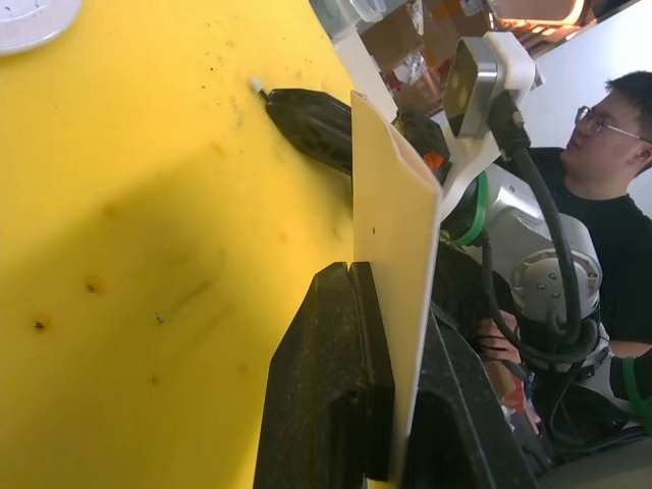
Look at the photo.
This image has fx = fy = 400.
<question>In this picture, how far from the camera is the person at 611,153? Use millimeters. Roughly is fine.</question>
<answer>875 mm.</answer>
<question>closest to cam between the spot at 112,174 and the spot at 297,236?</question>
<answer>The spot at 112,174.</answer>
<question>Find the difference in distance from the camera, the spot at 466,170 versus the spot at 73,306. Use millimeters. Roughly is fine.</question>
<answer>125 mm.</answer>
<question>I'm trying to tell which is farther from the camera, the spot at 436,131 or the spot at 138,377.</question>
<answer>The spot at 436,131.</answer>
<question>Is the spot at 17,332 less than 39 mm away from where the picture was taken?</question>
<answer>No.</answer>
